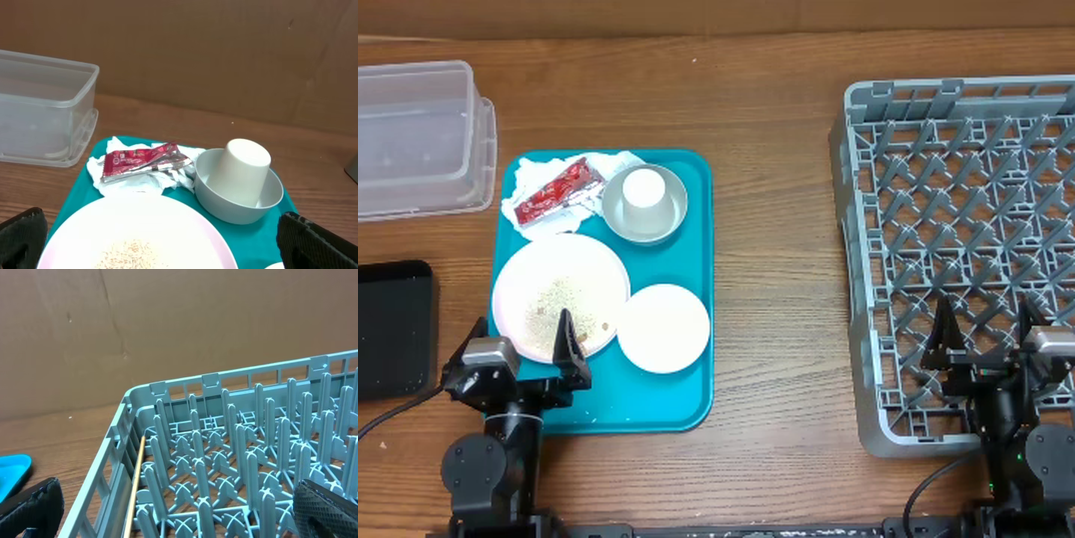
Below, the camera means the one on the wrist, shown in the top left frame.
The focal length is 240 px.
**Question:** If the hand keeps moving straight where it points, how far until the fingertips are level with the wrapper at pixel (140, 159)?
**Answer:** 21.7 cm

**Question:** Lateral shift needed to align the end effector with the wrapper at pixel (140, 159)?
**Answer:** 3.1 cm to the left

